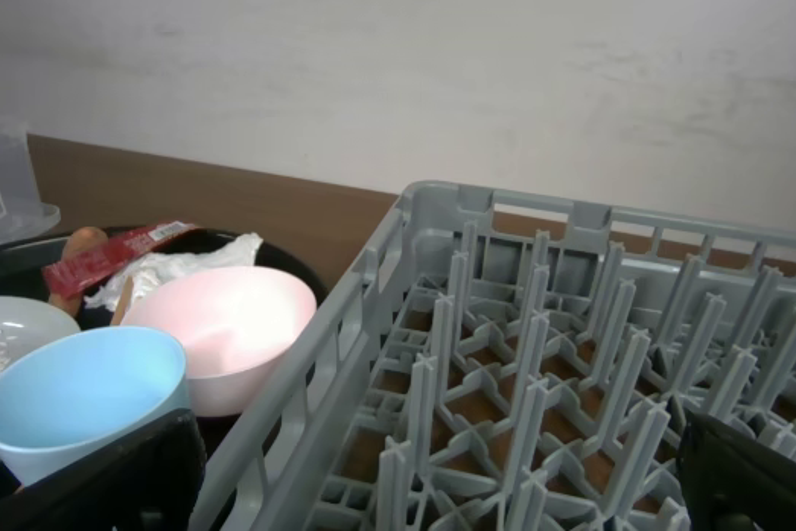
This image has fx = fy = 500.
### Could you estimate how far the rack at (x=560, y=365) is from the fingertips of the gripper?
290 millimetres

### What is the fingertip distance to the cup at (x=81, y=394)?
221 millimetres

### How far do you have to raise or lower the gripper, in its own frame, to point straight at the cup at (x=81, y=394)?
87 millimetres down

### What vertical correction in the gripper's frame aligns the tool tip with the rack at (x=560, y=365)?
155 millimetres down

